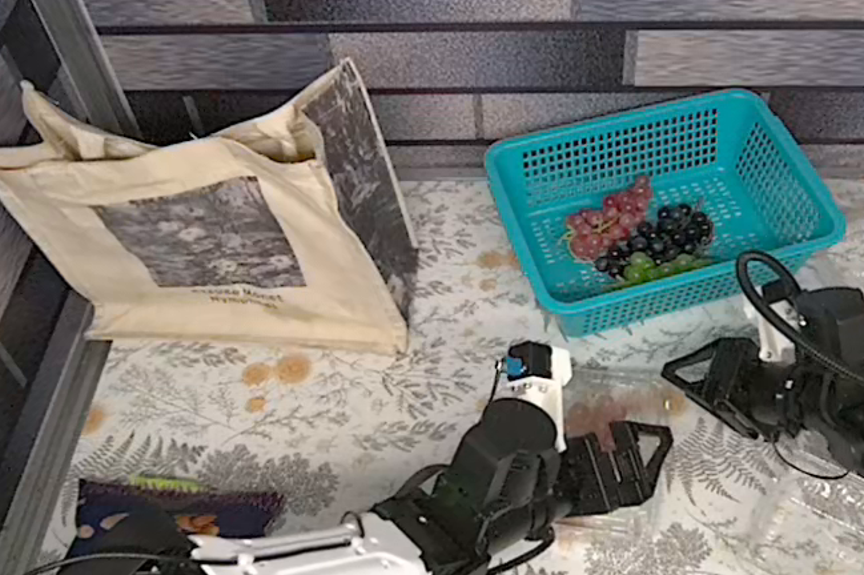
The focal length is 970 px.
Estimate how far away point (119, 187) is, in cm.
87.9
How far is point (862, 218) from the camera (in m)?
1.202
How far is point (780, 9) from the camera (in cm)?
110.0
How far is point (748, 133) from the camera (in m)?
1.183
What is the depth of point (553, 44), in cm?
113.5
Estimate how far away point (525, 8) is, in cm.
110.1
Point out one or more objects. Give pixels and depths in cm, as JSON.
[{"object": "teal plastic basket", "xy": [615, 220], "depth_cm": 114.7}, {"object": "beige canvas tote bag", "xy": [293, 226], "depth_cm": 94.8}, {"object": "green grape bunch", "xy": [639, 269], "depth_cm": 108.3}, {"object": "black grape bunch", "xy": [674, 229], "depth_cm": 112.8}]
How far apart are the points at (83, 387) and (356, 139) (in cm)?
44.0
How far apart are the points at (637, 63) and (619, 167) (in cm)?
12.7
